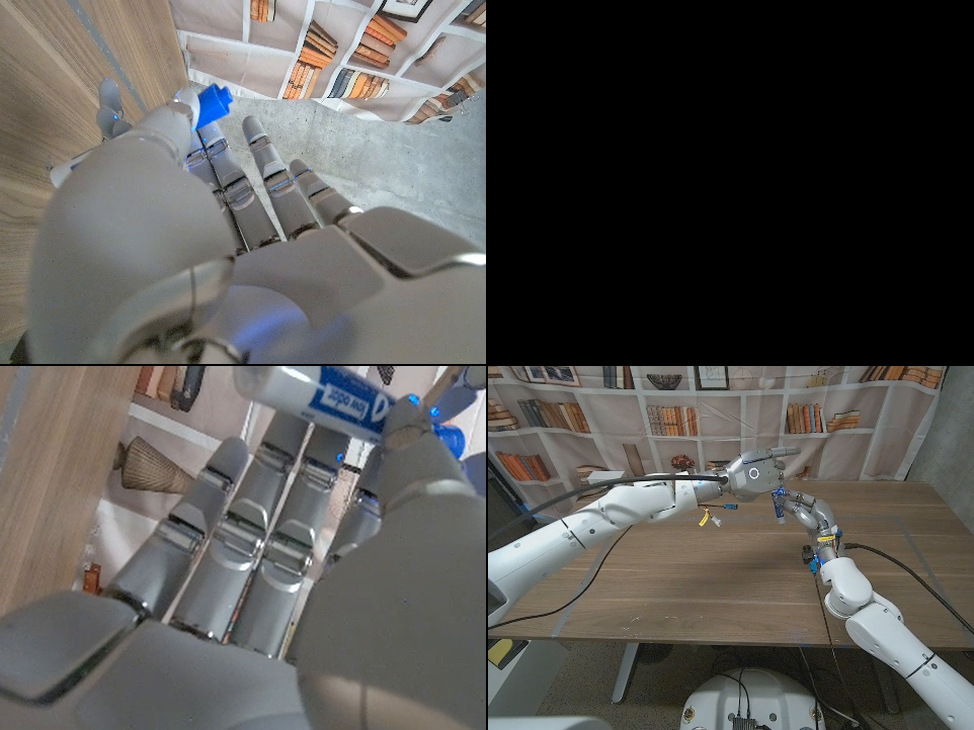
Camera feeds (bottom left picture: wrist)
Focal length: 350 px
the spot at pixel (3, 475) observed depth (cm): 33
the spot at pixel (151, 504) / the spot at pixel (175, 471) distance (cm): 6
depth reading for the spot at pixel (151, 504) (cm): 59
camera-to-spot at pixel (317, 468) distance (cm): 13
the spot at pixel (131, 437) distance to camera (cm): 59
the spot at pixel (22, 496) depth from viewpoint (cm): 37
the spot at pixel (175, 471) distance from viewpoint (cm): 59
